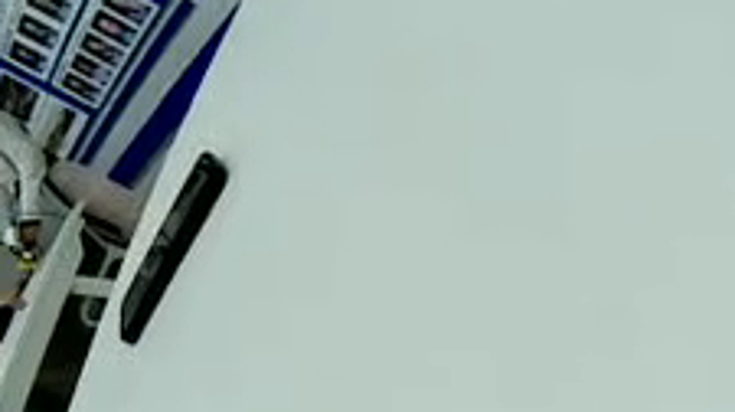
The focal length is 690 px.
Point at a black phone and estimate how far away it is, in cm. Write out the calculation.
Pixel: (204, 184)
Opposite edges: (121, 332), (217, 160)
Size in the image = sqrt((217 - 121)^2 + (332 - 160)^2) = 197 px
True size ≈ 15.2 cm
Distance = focal length * true size / size in the image = 690 * 15.2 / 197 = 53.2 cm
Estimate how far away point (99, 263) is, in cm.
212.7
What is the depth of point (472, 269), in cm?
20.0
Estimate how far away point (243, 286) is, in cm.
35.9
